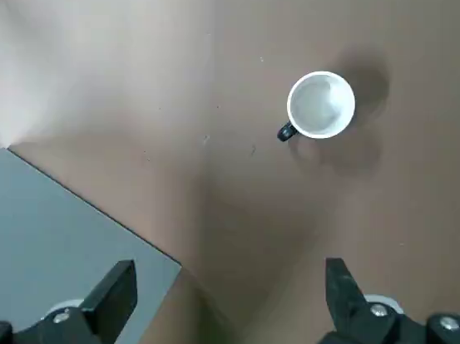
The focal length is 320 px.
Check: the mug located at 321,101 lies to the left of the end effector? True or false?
false
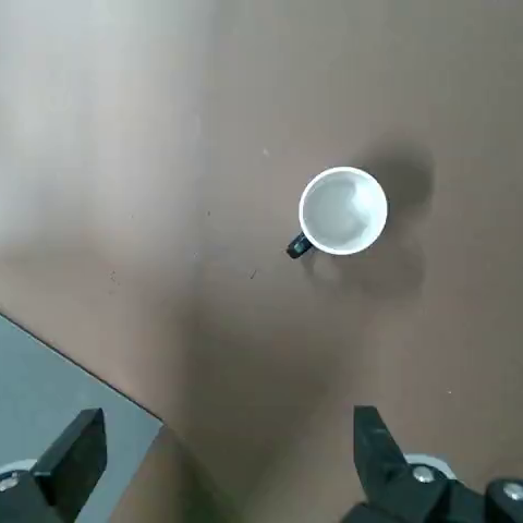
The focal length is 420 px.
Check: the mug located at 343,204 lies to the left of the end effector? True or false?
false
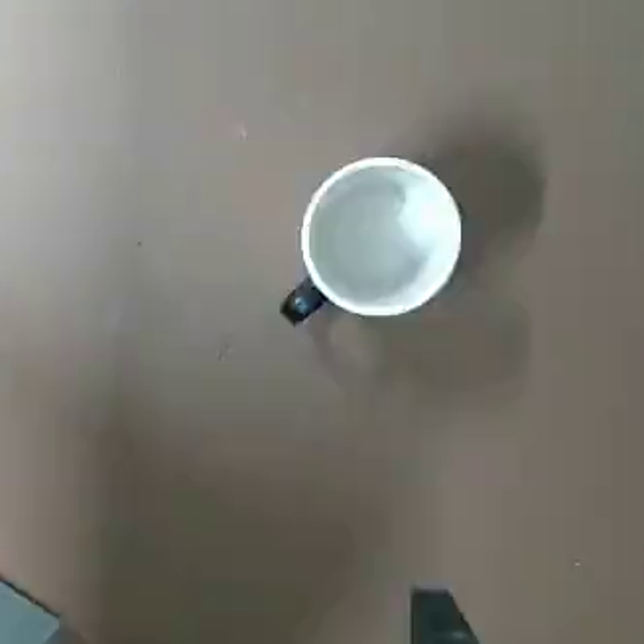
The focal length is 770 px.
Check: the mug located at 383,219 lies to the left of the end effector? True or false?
false
